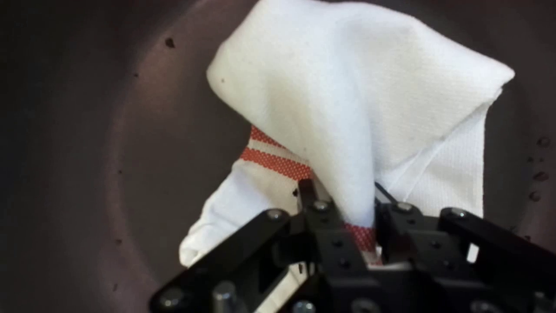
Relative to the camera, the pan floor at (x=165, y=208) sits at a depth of 179 mm.
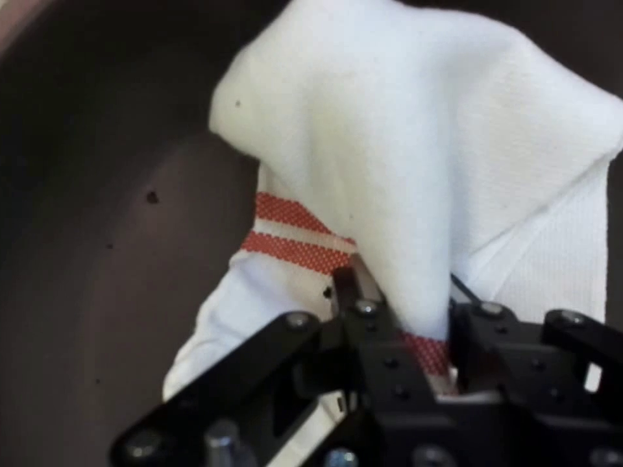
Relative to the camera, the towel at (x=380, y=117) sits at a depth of 128 mm.
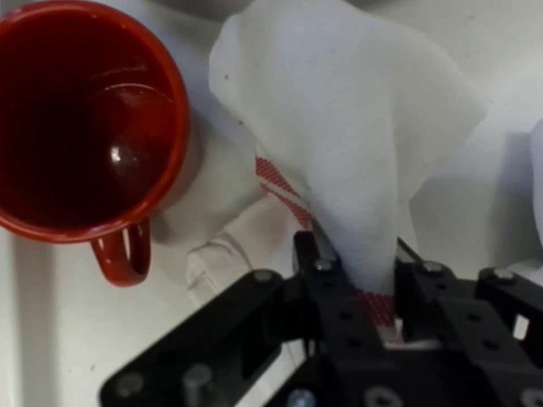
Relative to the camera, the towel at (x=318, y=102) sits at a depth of 130 mm.
